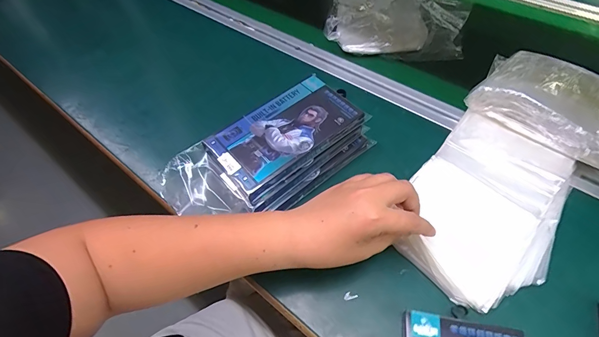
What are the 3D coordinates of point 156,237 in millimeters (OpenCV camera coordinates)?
(-122, 59, 285)

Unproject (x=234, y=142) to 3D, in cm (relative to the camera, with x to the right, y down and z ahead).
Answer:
(-7.3, -2.9, 37.3)

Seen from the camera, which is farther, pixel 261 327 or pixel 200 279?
pixel 261 327

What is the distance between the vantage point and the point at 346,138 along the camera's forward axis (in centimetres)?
38.8

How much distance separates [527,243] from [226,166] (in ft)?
1.01

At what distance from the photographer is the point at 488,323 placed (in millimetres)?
288

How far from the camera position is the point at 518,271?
31.1 cm

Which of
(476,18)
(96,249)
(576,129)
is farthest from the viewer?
(476,18)

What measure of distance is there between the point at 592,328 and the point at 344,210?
0.24 meters

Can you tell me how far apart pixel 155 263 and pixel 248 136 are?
0.16m

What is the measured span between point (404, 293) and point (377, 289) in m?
0.03

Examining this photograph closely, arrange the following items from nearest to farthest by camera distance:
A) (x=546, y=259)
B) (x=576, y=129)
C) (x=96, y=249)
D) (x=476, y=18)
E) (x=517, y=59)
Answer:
(x=96, y=249) < (x=546, y=259) < (x=576, y=129) < (x=517, y=59) < (x=476, y=18)

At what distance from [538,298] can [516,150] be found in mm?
165

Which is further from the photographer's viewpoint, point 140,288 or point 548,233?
point 548,233

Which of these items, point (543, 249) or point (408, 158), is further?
point (408, 158)

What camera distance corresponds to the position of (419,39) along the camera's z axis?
0.49 meters

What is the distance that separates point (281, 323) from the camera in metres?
0.45

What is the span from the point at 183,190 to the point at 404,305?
0.26m

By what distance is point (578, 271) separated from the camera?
0.32 metres

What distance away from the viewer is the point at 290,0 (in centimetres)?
88.8

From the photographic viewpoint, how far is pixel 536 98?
1.219 ft

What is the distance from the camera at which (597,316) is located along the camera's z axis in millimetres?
293

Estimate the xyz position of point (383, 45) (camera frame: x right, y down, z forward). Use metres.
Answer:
(0.126, -0.184, 0.498)
